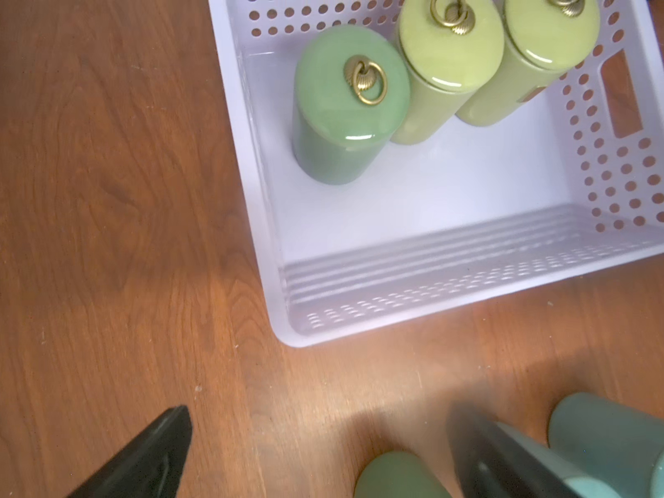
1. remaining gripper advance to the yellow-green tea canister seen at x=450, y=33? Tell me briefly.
That'd be 17.2 centimetres.
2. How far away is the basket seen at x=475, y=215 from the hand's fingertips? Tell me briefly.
Around 25.8 centimetres, I'd say.
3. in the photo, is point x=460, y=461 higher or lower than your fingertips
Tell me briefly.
Point x=460, y=461 is lower in the photo.
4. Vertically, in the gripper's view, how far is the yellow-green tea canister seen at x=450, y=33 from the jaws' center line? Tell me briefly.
Approximately 12.8 centimetres up.
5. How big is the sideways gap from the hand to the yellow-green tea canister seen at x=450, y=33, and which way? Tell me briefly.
From here, 8.8 centimetres right.
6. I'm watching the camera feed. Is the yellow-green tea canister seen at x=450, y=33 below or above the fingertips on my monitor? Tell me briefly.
The yellow-green tea canister seen at x=450, y=33 appears above the fingertips in the picture.
